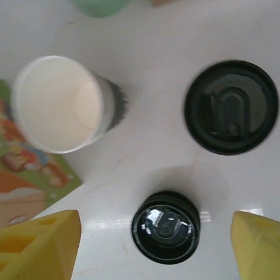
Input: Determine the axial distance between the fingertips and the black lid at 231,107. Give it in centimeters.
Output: 13
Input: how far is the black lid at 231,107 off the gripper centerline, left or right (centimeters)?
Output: right: 7
